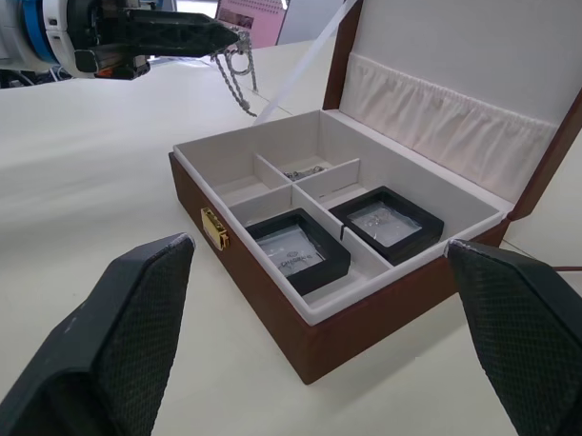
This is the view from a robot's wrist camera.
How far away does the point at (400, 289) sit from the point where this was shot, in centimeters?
Around 20.9 centimeters.

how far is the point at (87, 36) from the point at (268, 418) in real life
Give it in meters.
Close to 0.261 meters.

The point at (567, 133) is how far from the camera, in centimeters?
I'd say 23.2 centimeters.

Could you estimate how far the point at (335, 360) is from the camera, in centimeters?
That's 21.5 centimeters.

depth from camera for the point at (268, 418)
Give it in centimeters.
The depth is 19.9 centimeters.

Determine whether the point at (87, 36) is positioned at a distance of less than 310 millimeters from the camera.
yes

